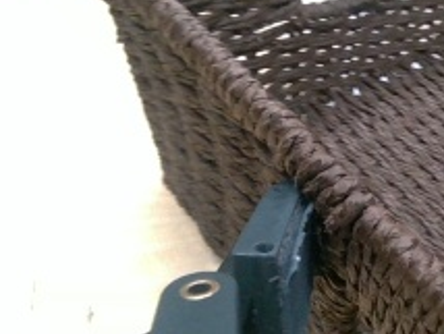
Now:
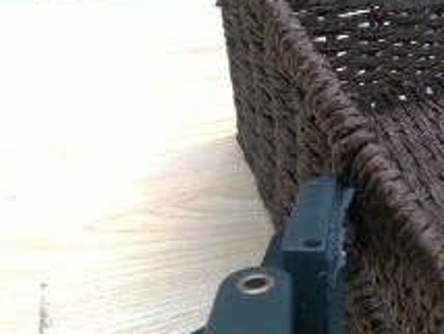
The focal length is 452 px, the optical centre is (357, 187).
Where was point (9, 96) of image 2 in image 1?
[3, 82]
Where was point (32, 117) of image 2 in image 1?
[25, 101]
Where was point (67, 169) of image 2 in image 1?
[59, 150]
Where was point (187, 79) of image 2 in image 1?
hidden
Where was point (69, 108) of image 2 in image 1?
[62, 94]
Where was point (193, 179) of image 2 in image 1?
hidden
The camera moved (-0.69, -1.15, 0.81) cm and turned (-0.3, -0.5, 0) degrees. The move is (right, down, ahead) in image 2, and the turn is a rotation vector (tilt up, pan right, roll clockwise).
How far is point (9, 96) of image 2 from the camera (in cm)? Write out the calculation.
In image 1: (3, 82)
Lens distortion: too large to triangulate
Estimated depth ≈ 26.4 cm
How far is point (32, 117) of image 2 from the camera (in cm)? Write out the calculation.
In image 1: (25, 101)
Lens distortion: small
Corrected for the turn = (25, 101) rotated by (0.3, 0.5, 0) degrees = (31, 99)
Parallax in y = 99 - 117 = -18 px
Pixels from centre = 99 - 187 = -88 px
Depth = (focal length × move down - pixels from centre × move ahead) / parallax = (452 × (-1.15) - (-88) × 0.81) / (-18) = (-519.8 - (-71.28)) / (-18) = -448.52 / (-18) = 24.9 cm
